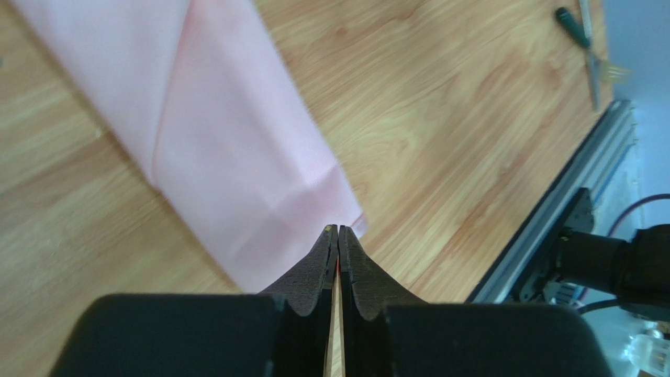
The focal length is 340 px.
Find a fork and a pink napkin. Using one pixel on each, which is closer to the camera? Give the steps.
Fork: pixel (613, 74), depth ≈ 45.6 cm
Pink napkin: pixel (173, 63), depth ≈ 15.5 cm
Comparison: 15.5 < 45.6
Answer: pink napkin
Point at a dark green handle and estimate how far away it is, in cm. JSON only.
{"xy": [571, 25], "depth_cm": 37.5}
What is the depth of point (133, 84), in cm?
14.7
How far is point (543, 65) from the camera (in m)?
0.365
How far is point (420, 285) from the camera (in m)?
0.282
